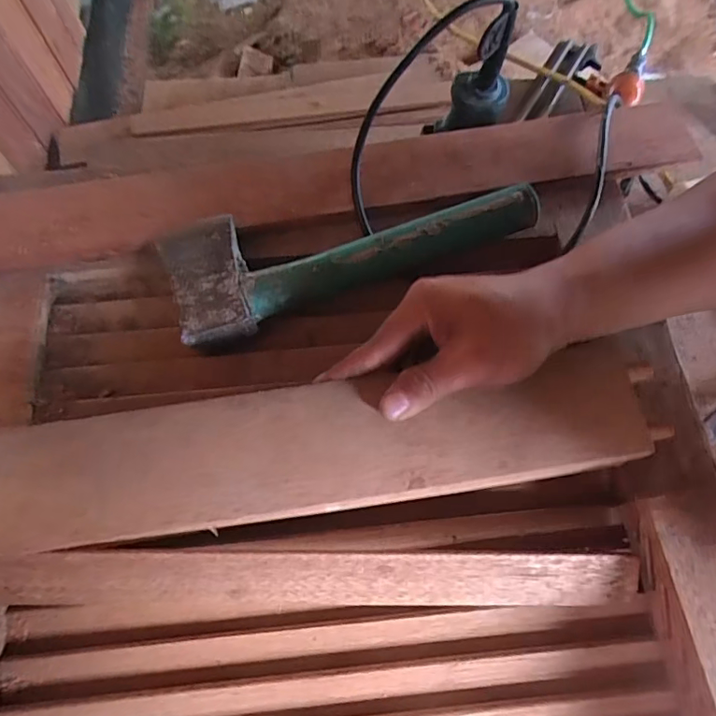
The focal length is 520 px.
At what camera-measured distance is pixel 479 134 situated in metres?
0.421

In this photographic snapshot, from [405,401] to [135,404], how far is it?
0.191 meters

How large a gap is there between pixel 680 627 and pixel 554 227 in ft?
0.914

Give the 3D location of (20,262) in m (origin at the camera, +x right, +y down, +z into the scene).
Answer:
(-0.239, -0.068, 0.379)

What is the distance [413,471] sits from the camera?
0.937ft

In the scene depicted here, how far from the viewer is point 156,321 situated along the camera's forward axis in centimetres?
38.8

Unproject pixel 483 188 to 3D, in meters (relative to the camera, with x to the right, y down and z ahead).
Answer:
(0.098, -0.131, 0.404)

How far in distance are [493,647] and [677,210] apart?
28.5 cm

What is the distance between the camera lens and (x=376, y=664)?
29.3 cm

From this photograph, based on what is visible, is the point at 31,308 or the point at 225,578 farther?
the point at 31,308

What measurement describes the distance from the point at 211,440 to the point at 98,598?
107 millimetres

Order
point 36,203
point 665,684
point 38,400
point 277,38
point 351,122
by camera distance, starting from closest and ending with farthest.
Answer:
point 665,684 < point 38,400 < point 36,203 < point 351,122 < point 277,38

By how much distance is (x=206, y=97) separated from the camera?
27.10 inches

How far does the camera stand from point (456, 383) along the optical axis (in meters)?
0.282

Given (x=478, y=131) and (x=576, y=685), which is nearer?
(x=576, y=685)

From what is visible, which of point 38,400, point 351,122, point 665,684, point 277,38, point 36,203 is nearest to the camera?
point 665,684

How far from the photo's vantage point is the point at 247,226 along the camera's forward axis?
0.390 m

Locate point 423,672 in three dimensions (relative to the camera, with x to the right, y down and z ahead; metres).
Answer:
(0.038, 0.179, 0.289)

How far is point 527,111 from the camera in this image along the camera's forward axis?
2.180 feet

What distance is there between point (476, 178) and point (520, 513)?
10.01 inches

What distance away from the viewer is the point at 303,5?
6.640 feet

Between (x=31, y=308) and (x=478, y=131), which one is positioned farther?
(x=478, y=131)

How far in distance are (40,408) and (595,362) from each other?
0.360 m
